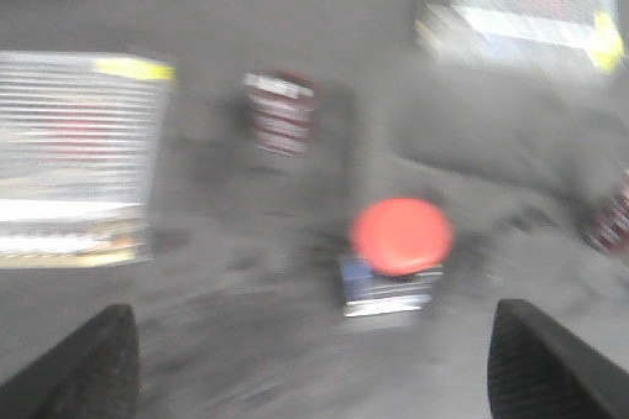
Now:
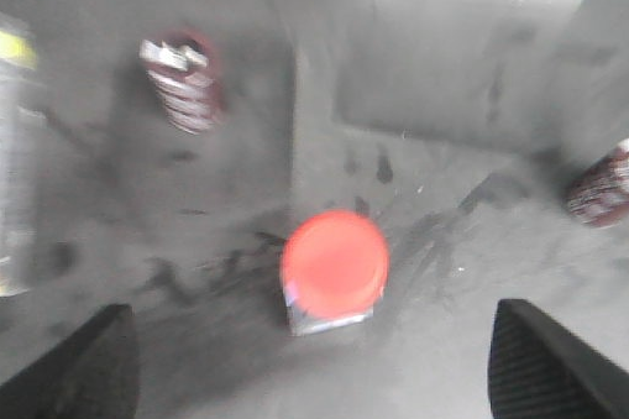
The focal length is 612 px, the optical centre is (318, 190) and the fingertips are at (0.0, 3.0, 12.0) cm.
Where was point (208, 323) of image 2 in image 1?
[282, 300]
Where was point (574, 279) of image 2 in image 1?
[589, 294]
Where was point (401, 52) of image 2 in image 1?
[453, 107]
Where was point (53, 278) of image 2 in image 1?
[160, 254]
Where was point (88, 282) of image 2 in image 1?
[189, 259]
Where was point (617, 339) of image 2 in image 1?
[625, 346]
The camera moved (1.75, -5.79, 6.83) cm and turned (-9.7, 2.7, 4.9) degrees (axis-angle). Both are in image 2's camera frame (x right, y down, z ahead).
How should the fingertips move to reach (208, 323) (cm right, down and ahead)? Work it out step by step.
Same point in image 1: (282, 300)
Lens distortion: small
With the camera's turn undone = (282, 300) rotated by (9.7, -2.7, -4.9) degrees = (259, 199)
Parallax in y = 199 - 323 = -124 px
Pixels from centre = 199 - 190 = 9 px
Depth = (focal length * move down - pixels from centre * move ahead) / parallax = (612 * (-5.79) - 9 * 6.83) / (-124) = (-3543.48 - 61.47) / (-124) = -3604.95 / (-124) = 29.1 cm
Right of the camera = (x - centre x) * depth / focal length = (208 - 318) * 29.1 / 612 = -5.2 cm
Down from the camera = (y - centre y) * depth / focal length = (323 - 190) * 29.1 / 612 = 6.3 cm
From the fingertips = (right, down, depth) - fingertips = (-5.2, 6.3, 29.1) - (0.0, 3.0, 12.0) = (-5.2, 3.3, 17.1) cm
Would the fingertips close on that exact spot? no
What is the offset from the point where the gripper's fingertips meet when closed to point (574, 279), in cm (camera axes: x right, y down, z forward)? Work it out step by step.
Same point in image 1: (589, 294)
Lens distortion: small
With the camera's turn undone = (589, 294) rotated by (9.7, -2.7, -4.9) degrees = (556, 167)
Parallax in y = 167 - 279 = -112 px
Pixels from centre = 167 - 190 = -23 px
Depth = (focal length * move down - pixels from centre * move ahead) / parallax = (612 * (-5.79) - (-23) * 6.83) / (-112) = (-3543.48 - (-157.09)) / (-112) = -3386.39 / (-112) = 30.2 cm
Right of the camera = (x - centre x) * depth / focal length = (574 - 318) * 30.2 / 612 = 12.6 cm
Down from the camera = (y - centre y) * depth / focal length = (279 - 190) * 30.2 / 612 = 4.4 cm
From the fingertips = (right, down, depth) - fingertips = (12.6, 4.4, 30.2) - (0.0, 3.0, 12.0) = (12.6, 1.4, 18.2) cm
Would the fingertips close on that exact spot? no
